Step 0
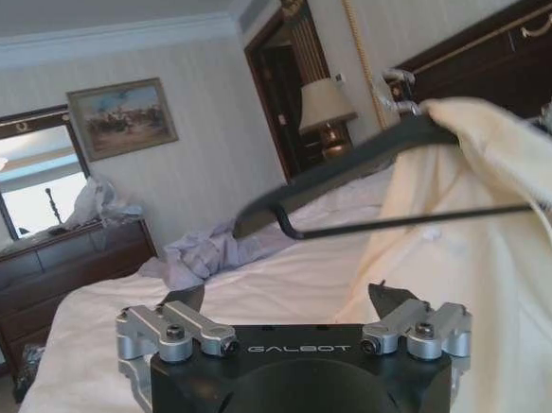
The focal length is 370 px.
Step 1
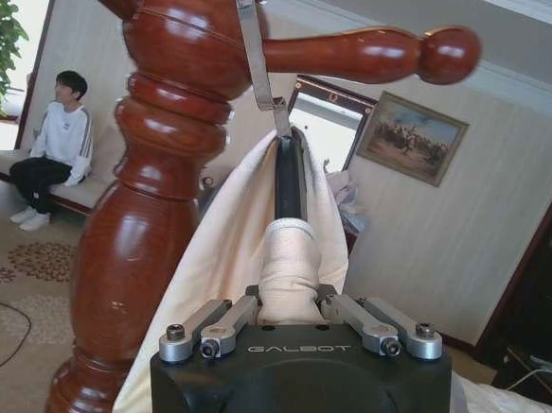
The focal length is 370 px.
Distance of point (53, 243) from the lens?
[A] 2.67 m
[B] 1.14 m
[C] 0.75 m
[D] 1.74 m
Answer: A
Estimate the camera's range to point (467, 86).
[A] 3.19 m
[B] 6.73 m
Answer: A
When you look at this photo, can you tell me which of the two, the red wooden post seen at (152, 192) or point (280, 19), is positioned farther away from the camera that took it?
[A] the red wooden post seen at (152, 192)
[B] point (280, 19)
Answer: B
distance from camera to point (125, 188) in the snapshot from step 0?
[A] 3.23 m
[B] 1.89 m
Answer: A
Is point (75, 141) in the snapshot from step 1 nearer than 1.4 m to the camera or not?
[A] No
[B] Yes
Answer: A
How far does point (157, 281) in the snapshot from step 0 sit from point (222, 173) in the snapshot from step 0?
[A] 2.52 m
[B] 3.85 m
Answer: A
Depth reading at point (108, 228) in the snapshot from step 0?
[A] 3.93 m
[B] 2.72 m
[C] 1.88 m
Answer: B
